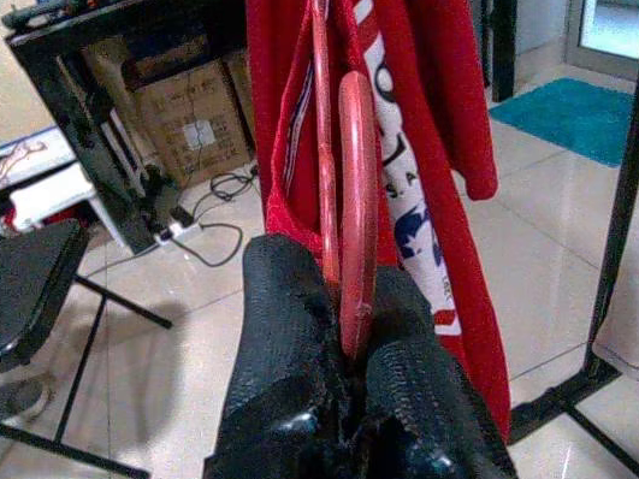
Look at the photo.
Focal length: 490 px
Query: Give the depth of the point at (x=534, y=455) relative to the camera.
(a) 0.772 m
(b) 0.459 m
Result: a
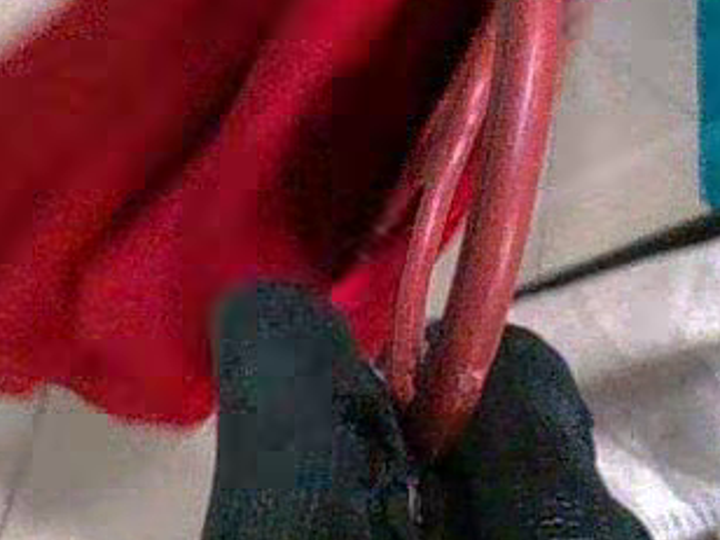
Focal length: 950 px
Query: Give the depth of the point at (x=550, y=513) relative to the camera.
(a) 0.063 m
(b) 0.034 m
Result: a
